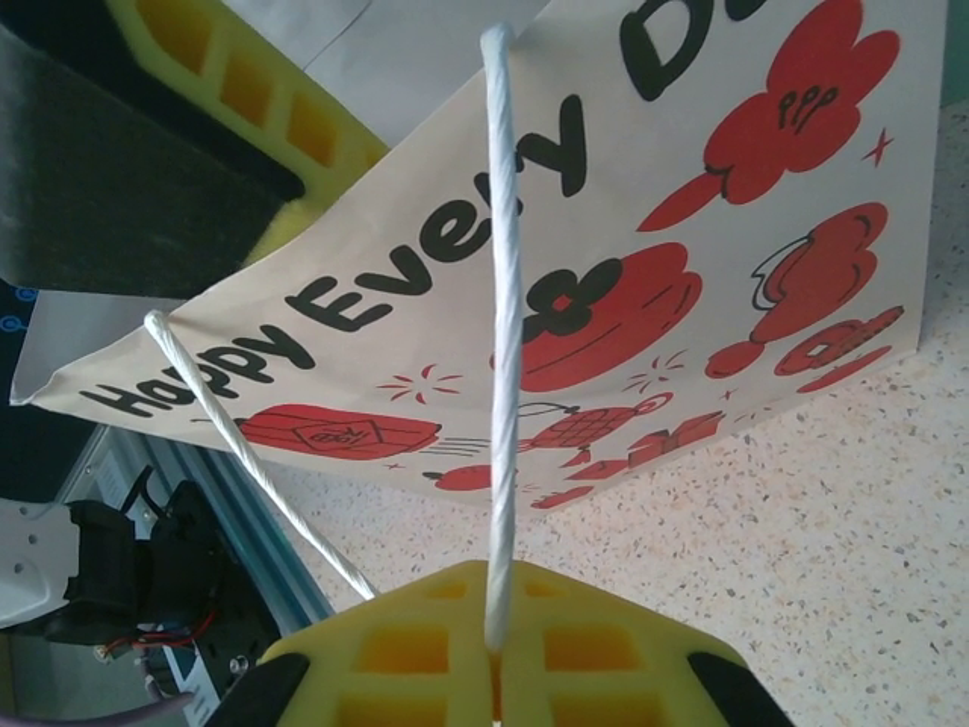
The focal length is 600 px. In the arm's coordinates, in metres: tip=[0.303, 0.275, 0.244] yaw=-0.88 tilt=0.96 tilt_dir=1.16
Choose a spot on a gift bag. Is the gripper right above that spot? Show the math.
Gift bag: pixel (724, 155)
Where the gripper would land: (759, 589)
Error right in the picture ≈ 0.041 m (measured in the arm's xy plane; from this camera angle, the point appears left of the landing spot)
Error up in the picture ≈ 0.081 m
Picture right, in the arm's axes = (cos(yaw), sin(yaw)) = (cos(-0.88), sin(-0.88)) = (0.637, -0.771)
Picture up, in the arm's axes = (-sin(yaw), cos(yaw)) = (0.771, 0.637)
Move = error right * picture right + error up * picture up = 0.041 * (0.637, -0.771) + 0.081 * (0.771, 0.637) = (0.089, 0.020) m
Target = tip + move = (0.303, 0.275) + (0.089, 0.020) = (0.392, 0.295) m
Length of the move = sqrt(0.089^2 + 0.020^2) = 0.091 m
Lined up (within 0.02 m)? 0.091 >= 0.02, so no
